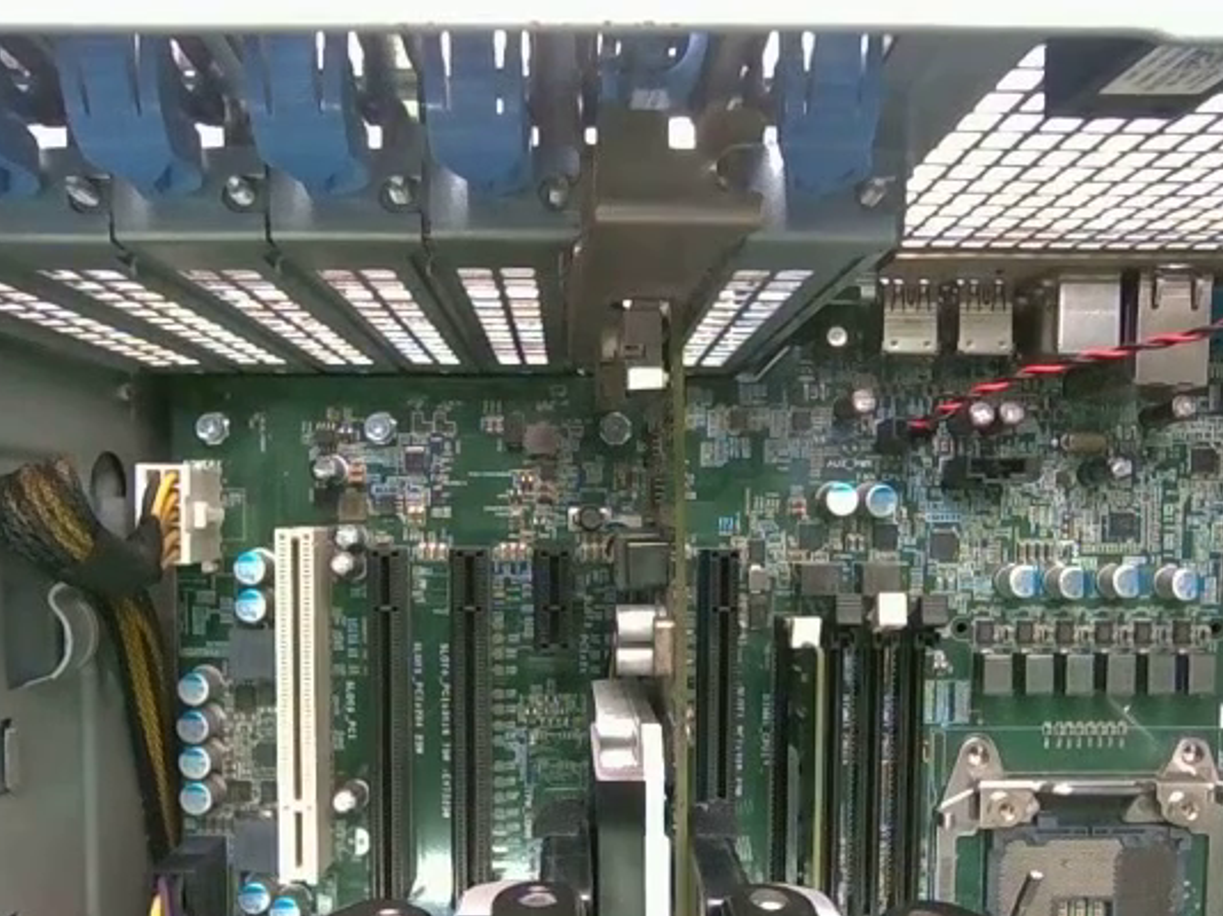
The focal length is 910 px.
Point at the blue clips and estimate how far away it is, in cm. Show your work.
Location: (314, 97)
Edge pixels: (251, 124), (353, 106)
Apparent size = √((353 − 251)² + (124 − 106)²) = 104 px
Physical size ≈ 1.2 cm
Distance from the camera = focal length × physical size / apparent size = 910 × 1.2 / 104 = 10.5 cm
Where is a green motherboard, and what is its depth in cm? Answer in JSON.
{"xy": [953, 520], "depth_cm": 22.7}
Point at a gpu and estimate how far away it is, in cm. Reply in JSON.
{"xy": [630, 912], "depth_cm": 13.1}
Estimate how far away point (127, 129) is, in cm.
10.2
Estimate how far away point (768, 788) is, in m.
0.23
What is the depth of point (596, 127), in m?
0.11
